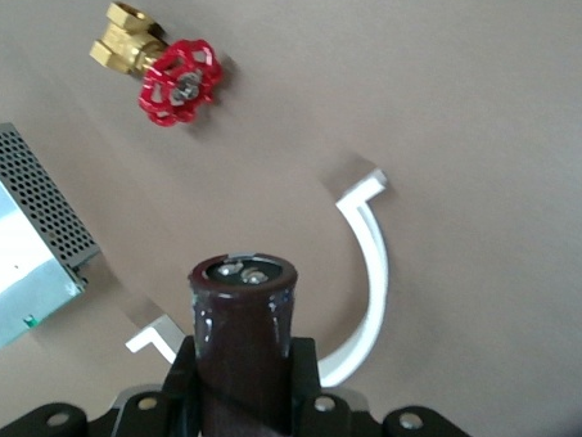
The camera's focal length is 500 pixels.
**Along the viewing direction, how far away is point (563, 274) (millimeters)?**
about 275 mm

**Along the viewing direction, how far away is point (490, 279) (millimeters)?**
about 285 mm

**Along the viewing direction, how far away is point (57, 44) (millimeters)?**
about 305 mm

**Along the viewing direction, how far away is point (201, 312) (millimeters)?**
about 131 mm

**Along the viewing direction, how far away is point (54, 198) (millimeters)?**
about 331 mm

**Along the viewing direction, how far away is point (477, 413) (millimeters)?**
about 312 mm

